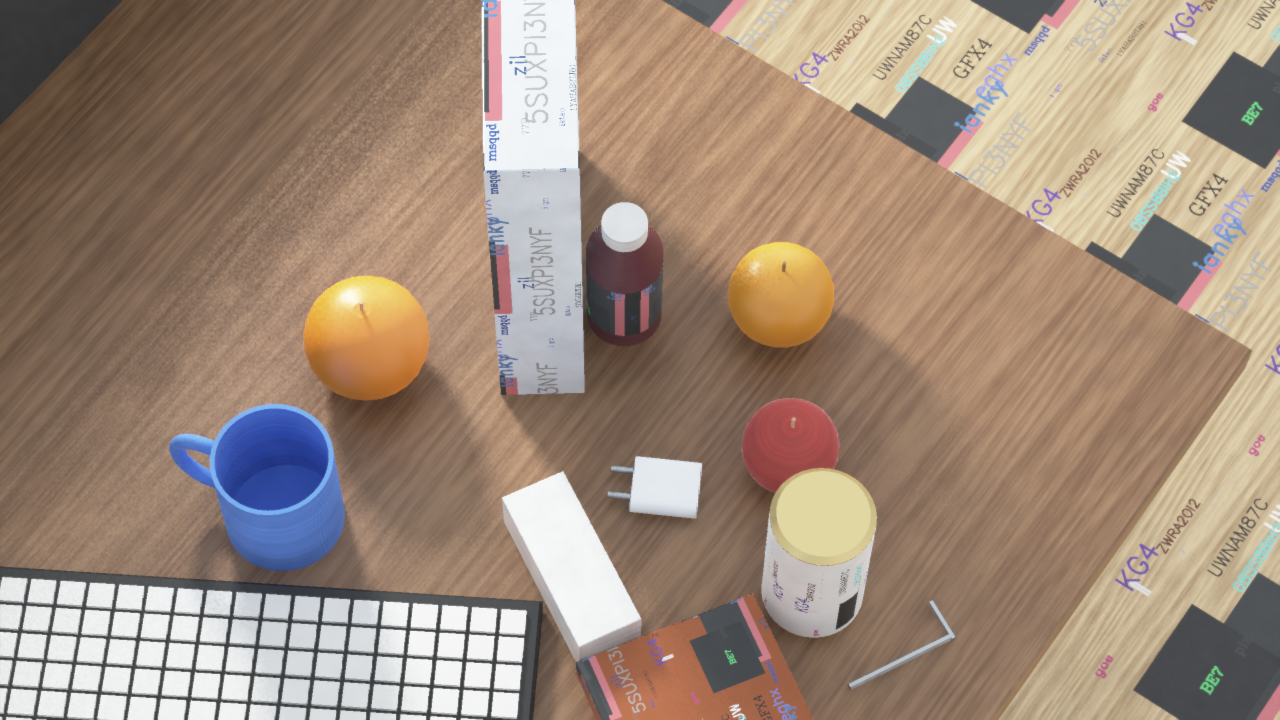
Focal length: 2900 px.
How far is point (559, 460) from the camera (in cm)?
192.9
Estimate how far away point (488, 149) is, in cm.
170.8
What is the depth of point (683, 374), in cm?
196.0
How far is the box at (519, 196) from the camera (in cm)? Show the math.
Real size ≈ 5.6 cm
Edge pixels: (485, 197), (579, 195)
Apparent size = √((579 − 485)² + (197 − 195)²) = 94 px
Distance = focal length × real size / apparent size = 2900 × 5.6 / 94 = 172.8 cm
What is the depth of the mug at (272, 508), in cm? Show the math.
Real size ≈ 10.9 cm
Edge pixels: (238, 415), (295, 569)
Apparent size = √((295 − 238)² + (569 − 415)²) = 164 px
Distance = focal length × real size / apparent size = 2900 × 10.9 / 164 = 192.7 cm
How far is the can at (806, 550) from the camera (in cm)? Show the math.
Real size ≈ 6.5 cm
Edge pixels: (766, 543), (869, 562)
Apparent size = √((869 − 766)² + (562 − 543)²) = 105 px
Distance = focal length × real size / apparent size = 2900 × 6.5 / 105 = 179.5 cm
